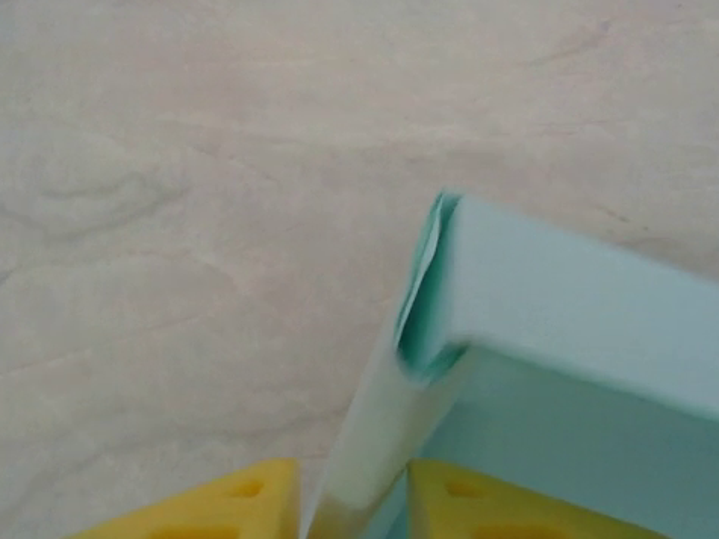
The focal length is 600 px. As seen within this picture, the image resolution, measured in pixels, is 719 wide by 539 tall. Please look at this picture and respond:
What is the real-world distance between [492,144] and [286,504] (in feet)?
0.747

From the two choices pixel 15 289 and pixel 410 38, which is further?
pixel 410 38

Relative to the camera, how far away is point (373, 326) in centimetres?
22.4

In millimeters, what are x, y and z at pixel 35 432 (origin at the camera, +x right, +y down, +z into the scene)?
(-115, 58, 208)

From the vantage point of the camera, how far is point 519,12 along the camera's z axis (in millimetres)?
333

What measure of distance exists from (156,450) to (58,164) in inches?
6.39

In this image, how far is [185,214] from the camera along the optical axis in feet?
0.861

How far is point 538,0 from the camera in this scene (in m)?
0.339

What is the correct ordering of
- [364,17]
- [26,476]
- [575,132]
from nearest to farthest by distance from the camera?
[26,476]
[575,132]
[364,17]

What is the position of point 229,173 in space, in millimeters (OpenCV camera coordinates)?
(-61, -45, 275)

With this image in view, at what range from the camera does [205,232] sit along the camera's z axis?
0.256 metres

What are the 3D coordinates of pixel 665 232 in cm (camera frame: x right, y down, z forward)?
(12.3, -1.5, 24.0)

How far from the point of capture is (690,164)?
0.855 feet

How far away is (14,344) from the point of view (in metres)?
0.229

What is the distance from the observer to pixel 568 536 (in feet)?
0.223

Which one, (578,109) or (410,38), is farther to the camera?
(410,38)

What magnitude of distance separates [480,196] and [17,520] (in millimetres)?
210

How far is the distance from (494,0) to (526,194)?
0.150m

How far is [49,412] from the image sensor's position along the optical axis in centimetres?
21.2

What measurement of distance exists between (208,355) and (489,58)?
0.689ft

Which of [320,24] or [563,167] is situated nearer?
[563,167]

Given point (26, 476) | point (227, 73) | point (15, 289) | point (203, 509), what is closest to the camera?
point (203, 509)

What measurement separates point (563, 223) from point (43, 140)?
0.255 metres
